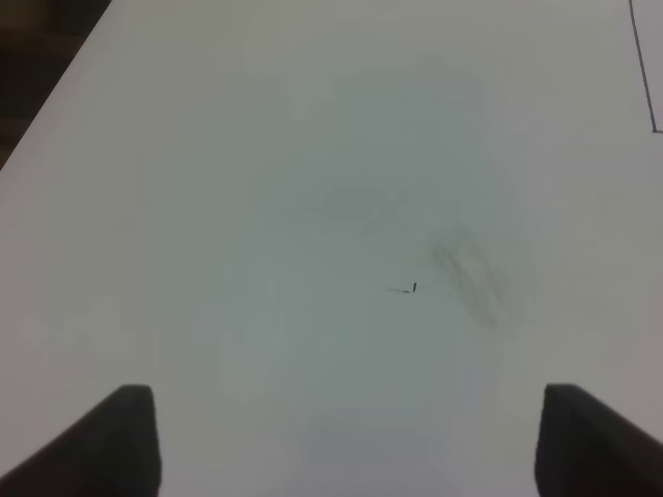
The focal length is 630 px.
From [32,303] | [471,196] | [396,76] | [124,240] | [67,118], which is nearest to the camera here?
[32,303]

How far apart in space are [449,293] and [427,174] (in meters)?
0.100

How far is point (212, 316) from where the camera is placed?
39.5 cm

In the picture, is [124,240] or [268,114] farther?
[268,114]

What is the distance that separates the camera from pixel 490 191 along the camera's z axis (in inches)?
17.99

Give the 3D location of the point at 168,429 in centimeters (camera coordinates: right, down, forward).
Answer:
(-9.0, 10.3, 35.4)

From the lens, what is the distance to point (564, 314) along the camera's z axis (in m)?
0.402

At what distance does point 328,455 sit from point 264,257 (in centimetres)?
13.6

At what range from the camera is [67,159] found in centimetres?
46.3

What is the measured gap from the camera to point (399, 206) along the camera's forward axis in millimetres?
447

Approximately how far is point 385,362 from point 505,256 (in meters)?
0.115

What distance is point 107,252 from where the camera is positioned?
0.419 m

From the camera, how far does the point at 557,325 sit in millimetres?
398

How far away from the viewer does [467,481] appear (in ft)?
1.127

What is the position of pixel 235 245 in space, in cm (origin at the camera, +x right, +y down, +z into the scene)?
(-6.4, 0.0, 42.5)

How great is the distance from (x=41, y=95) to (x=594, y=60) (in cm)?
45.6

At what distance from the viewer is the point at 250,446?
0.351 m

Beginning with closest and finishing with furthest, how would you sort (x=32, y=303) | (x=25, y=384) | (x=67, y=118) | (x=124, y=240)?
1. (x=25, y=384)
2. (x=32, y=303)
3. (x=124, y=240)
4. (x=67, y=118)

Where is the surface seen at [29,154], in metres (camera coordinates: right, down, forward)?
(-0.219, -0.066, 0.464)

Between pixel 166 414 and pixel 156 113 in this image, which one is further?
pixel 156 113

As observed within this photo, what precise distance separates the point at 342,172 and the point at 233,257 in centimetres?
10.5

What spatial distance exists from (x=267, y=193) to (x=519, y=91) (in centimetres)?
22.7
